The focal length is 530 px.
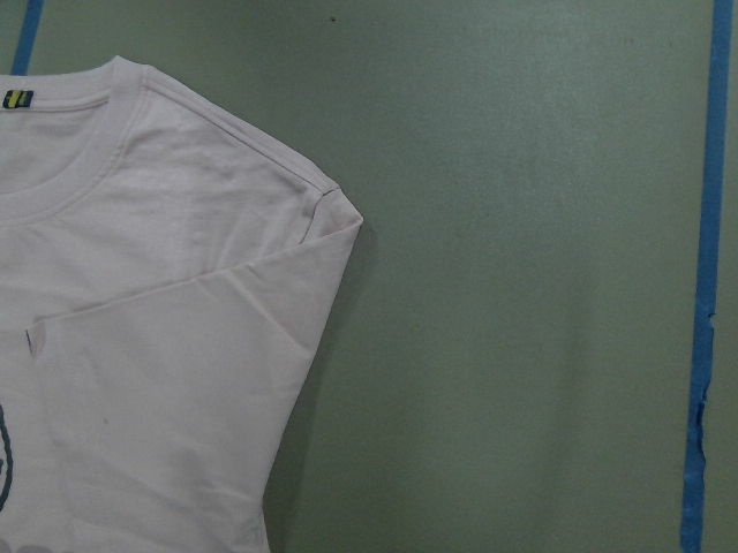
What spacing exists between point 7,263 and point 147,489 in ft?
0.50

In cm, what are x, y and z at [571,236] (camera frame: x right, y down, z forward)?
(10.7, -2.0, 28.4)

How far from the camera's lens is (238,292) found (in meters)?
0.29

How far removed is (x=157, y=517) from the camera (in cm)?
27.7

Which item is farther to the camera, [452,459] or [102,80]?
[102,80]

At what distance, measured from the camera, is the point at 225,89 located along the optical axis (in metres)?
0.31

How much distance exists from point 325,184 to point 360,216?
26mm

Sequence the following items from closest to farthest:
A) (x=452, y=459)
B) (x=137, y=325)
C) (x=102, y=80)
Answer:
(x=452, y=459) < (x=137, y=325) < (x=102, y=80)

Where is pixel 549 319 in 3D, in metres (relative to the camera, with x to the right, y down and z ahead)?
(0.093, 0.024, 0.279)

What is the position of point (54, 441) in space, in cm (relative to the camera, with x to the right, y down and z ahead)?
(-17.1, 9.1, 28.8)

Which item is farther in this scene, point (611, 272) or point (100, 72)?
point (100, 72)

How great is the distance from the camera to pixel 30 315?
0.30m

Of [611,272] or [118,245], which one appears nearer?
[611,272]

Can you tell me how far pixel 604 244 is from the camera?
282 millimetres

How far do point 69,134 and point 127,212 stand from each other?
0.203ft

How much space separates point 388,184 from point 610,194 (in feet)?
0.39

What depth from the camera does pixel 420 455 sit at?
10.82 inches

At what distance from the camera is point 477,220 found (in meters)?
0.29

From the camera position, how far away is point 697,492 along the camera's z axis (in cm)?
26.2

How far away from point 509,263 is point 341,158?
0.357 feet

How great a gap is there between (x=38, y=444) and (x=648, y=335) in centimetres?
32.9

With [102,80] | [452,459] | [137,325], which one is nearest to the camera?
[452,459]

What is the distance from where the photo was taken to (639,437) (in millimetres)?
267
